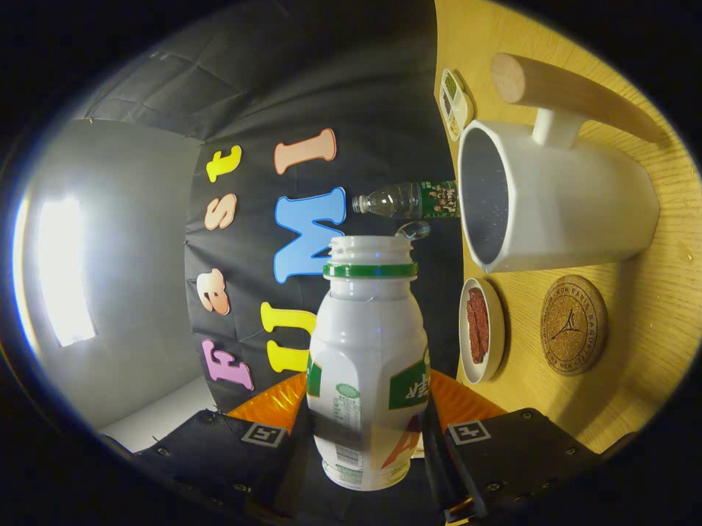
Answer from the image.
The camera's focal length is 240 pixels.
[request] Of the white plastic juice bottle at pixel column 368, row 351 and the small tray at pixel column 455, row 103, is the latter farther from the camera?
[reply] yes
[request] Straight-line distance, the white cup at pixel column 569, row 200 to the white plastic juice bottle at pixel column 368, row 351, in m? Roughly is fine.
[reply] around 0.09 m
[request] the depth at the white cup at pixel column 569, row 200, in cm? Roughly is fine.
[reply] around 5 cm
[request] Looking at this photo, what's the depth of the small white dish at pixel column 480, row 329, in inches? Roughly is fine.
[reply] around 12 in
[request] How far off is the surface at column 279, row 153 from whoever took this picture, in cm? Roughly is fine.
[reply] around 91 cm
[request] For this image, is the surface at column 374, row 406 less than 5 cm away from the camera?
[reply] no
